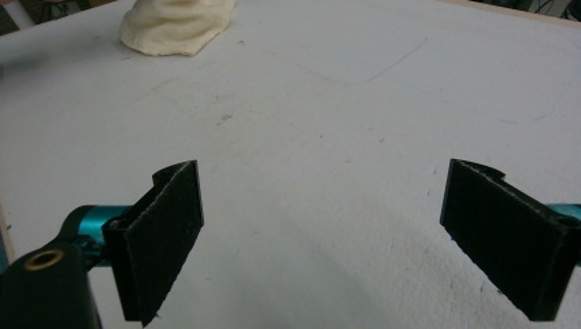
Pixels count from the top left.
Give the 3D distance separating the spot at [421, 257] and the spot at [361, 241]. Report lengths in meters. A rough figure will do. Roughly 0.03 meters in a straight line.
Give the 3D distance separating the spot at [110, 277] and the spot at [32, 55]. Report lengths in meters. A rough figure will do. Roughly 0.37 meters in a straight line.
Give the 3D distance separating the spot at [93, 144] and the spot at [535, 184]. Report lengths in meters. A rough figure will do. Roughly 0.31 meters in a straight line.
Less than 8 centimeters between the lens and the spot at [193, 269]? No.
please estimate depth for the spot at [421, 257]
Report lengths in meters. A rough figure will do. 0.15 meters.
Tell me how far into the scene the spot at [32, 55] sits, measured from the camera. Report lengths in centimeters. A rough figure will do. The camera is 37 centimeters from the spot at [32, 55].
